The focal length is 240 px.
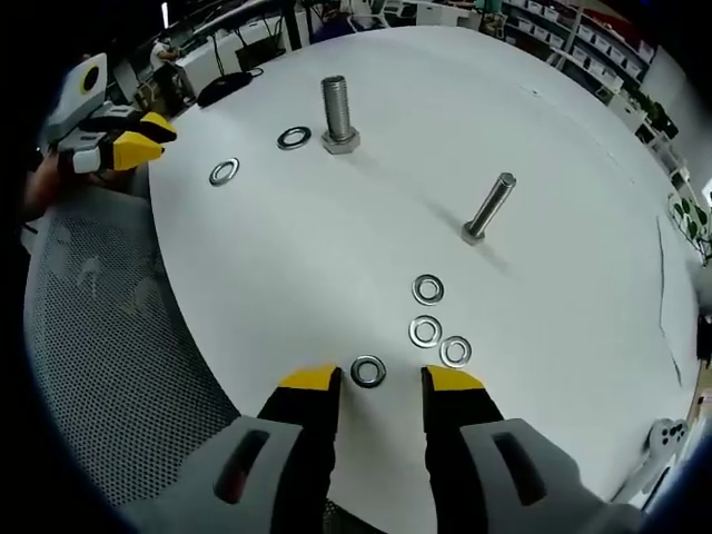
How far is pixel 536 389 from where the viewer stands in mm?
111

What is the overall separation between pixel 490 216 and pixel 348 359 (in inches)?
4.65

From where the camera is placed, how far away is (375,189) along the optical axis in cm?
17.1

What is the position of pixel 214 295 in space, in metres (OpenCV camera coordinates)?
(-0.115, 0.023, 0.143)

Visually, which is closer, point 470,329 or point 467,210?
point 470,329

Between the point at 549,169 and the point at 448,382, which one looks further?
the point at 549,169

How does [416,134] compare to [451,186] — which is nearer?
[451,186]

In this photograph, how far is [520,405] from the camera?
0.356 ft

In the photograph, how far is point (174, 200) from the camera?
18.5 cm

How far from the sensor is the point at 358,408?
0.12 m

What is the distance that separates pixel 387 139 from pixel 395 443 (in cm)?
23.6

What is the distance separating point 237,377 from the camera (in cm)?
12.2

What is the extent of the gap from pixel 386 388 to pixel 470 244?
4.27 inches

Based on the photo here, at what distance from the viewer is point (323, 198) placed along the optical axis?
17.0 cm

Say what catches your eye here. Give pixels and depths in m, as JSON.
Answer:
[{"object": "large upright bolt", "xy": [337, 112], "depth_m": 0.155}, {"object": "small steel washer", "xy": [367, 372], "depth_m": 0.124}, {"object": "thin stud", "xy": [490, 208], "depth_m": 0.119}]

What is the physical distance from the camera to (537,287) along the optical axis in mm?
138

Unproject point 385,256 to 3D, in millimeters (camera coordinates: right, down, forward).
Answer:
(10, -5, 150)

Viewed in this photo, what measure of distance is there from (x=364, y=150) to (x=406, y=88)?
148 mm
